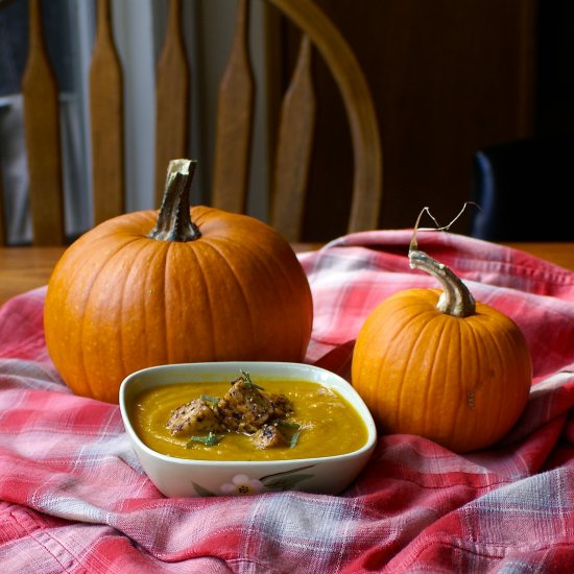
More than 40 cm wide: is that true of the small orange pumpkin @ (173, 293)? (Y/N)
N
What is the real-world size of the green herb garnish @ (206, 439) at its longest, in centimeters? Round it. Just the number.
2
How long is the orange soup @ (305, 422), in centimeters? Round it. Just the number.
14
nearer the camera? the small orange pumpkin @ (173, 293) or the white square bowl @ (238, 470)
white square bowl
